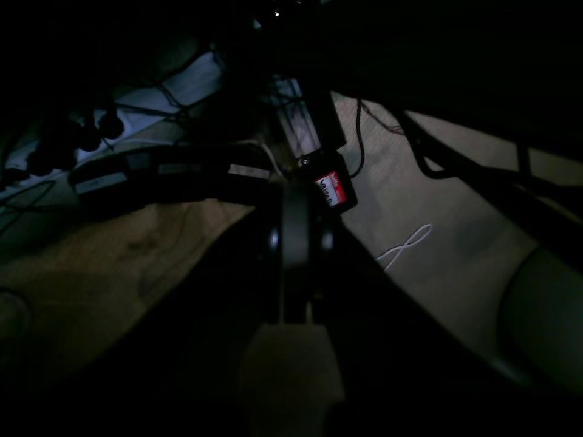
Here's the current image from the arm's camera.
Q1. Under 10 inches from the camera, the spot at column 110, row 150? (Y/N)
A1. N

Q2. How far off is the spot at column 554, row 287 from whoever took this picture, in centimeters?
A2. Looks like 101.1 centimeters.

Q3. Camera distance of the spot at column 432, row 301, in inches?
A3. 42.0 inches.

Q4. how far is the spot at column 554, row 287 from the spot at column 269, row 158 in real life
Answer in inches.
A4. It comes to 38.5 inches.

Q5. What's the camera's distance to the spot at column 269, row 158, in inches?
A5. It's 27.1 inches away.

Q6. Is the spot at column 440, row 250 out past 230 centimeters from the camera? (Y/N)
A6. N

